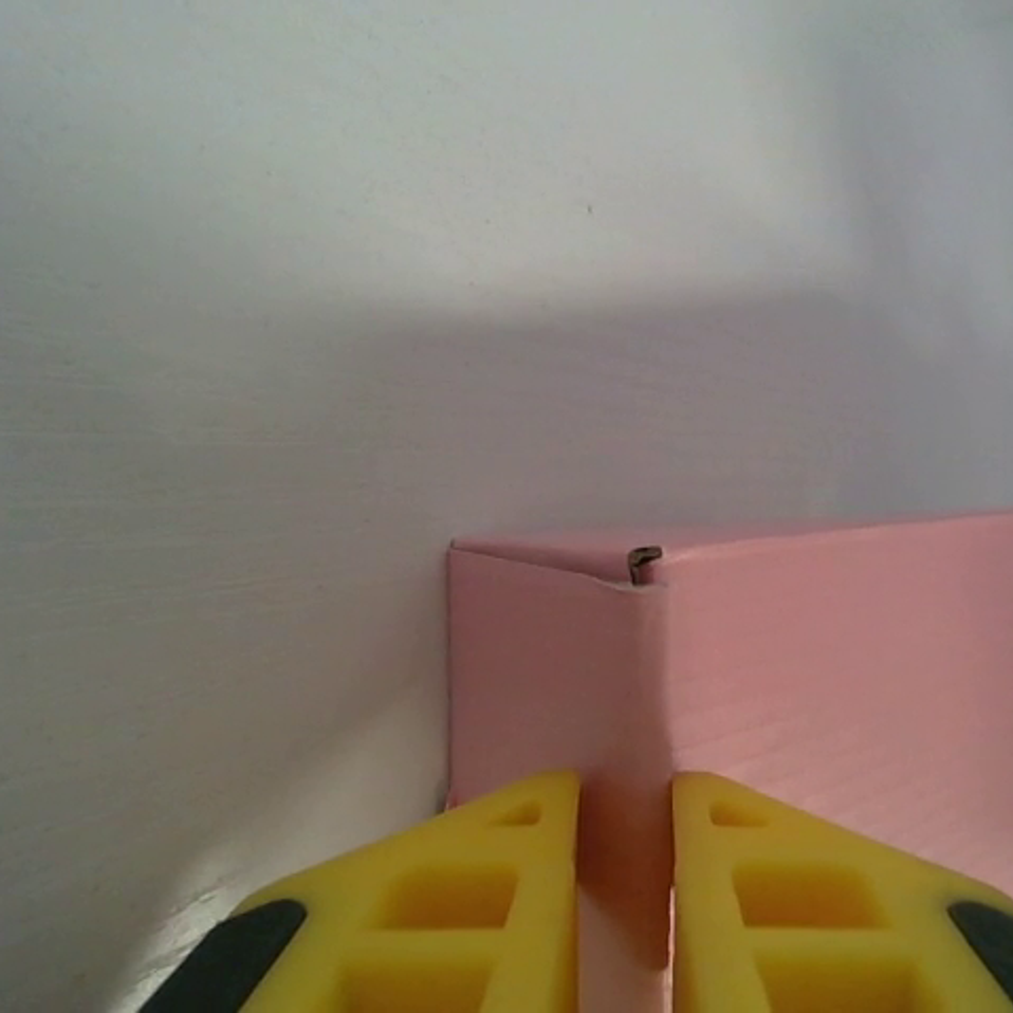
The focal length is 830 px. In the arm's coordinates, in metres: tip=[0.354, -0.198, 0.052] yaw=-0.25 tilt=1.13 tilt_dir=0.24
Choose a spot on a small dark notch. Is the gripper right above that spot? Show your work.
Small dark notch: at (643, 561)
Going straight down, the gripper lands at: (617, 808)
Gap right in the image: about 0.004 m
Gap up in the image: about 0.028 m
Image right, in the arm's axes = (cos(yaw), sin(yaw)) = (cos(-0.25), sin(-0.25)) = (0.969, -0.247)
Image up, in the arm's axes = (-sin(yaw), cos(yaw)) = (0.247, 0.969)
Move = gap right * image right + gap up * image up = 0.004 * (0.969, -0.247) + 0.028 * (0.247, 0.969) = (0.011, 0.026) m
Target = tip + move = (0.354, -0.198) + (0.011, 0.026) = (0.365, -0.172) m
Length of the move = sqrt(0.011^2 + 0.026^2) = 0.028 m
Lined up (within 0.02 m)? 0.028 >= 0.02, so no
